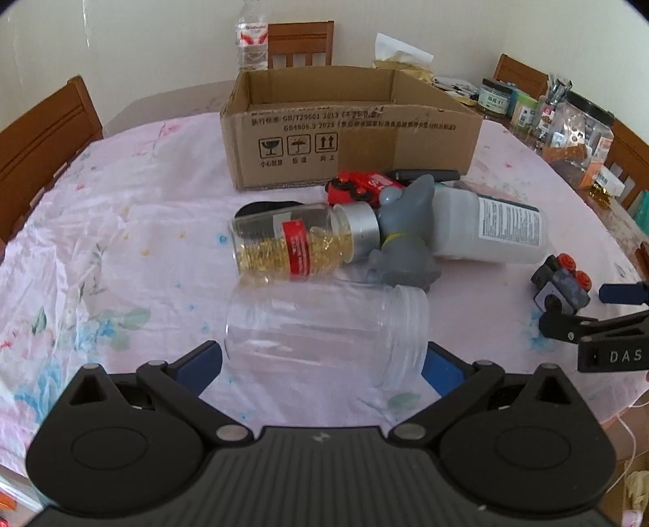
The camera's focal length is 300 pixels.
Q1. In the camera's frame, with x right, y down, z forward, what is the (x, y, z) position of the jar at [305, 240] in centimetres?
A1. (-0.9, -1.8, 17.3)

